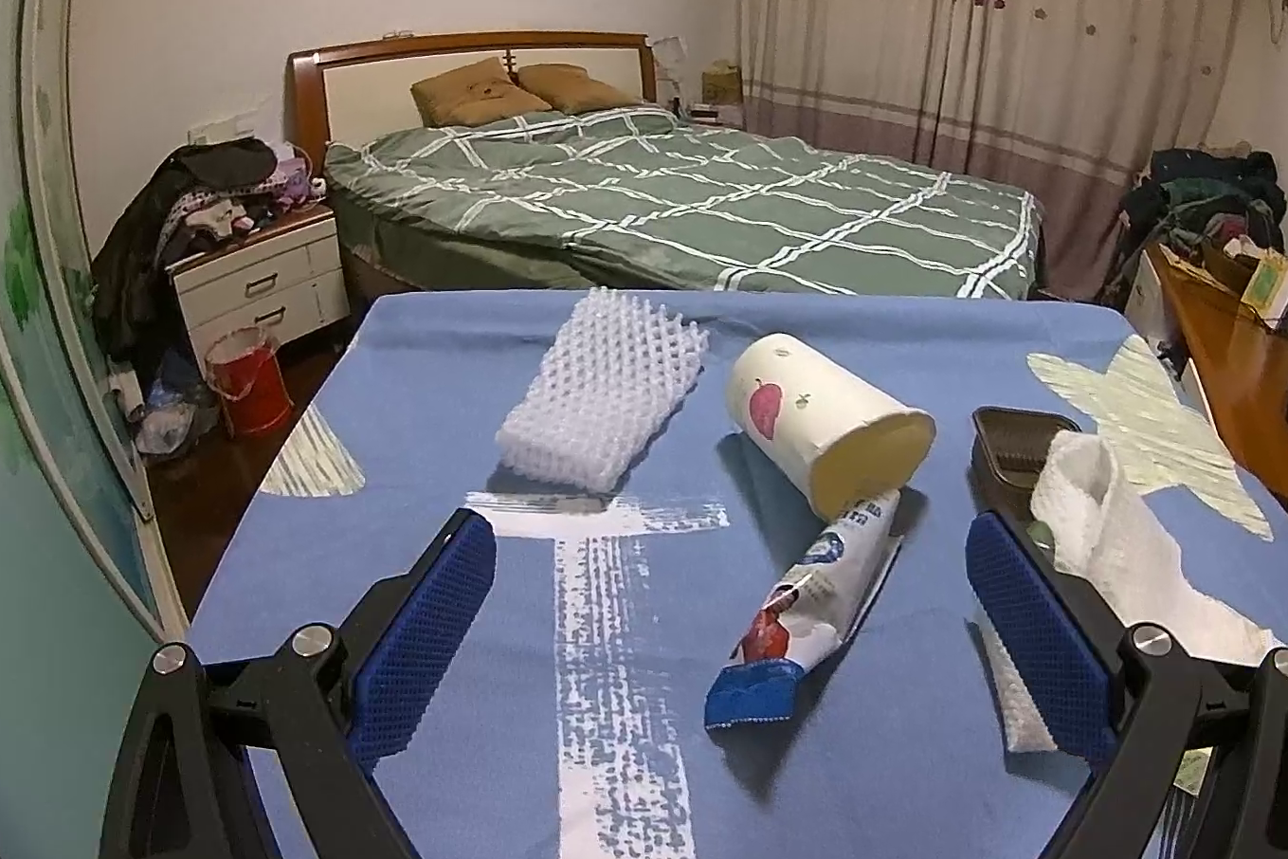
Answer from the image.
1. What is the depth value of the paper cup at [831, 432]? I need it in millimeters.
Roughly 229 millimeters from the viewpoint.
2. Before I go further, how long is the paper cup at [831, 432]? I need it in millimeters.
Probably 97 millimeters.
